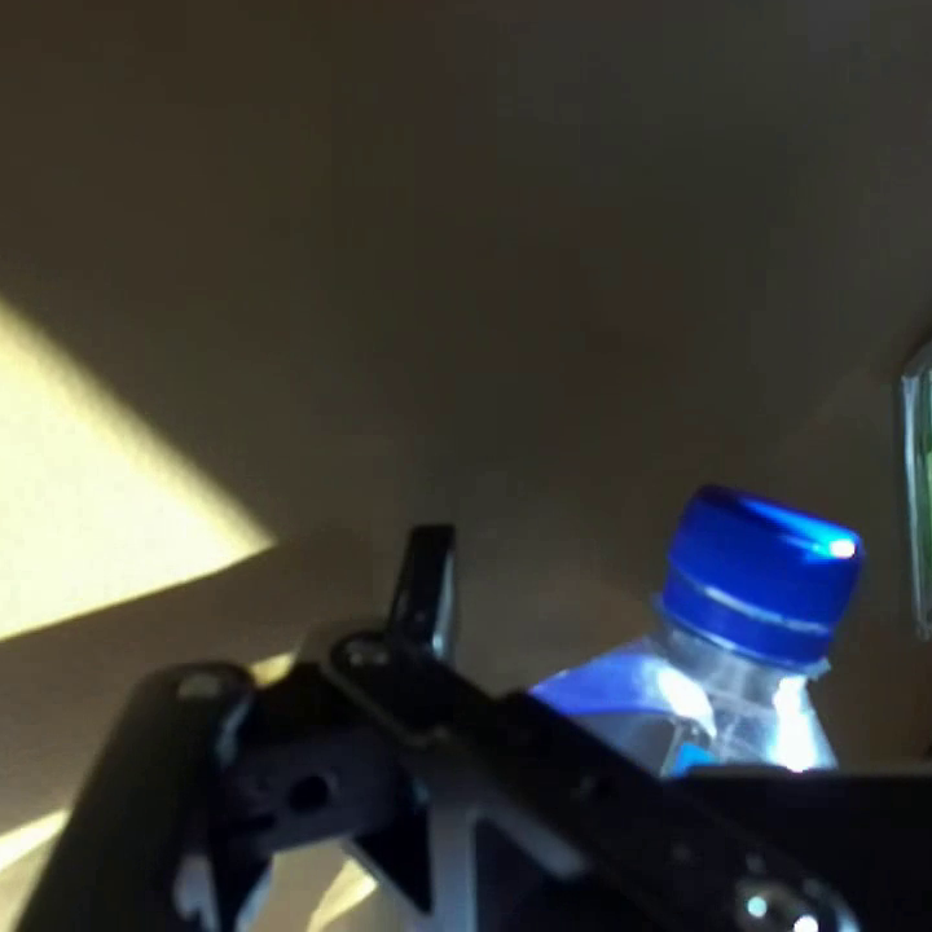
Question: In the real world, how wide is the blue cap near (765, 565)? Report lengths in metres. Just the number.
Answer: 0.030

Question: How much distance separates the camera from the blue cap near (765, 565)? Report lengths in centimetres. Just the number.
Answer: 15.1

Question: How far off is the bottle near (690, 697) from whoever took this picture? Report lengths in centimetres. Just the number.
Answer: 15.9

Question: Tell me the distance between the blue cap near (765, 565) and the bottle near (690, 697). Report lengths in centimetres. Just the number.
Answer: 2.7

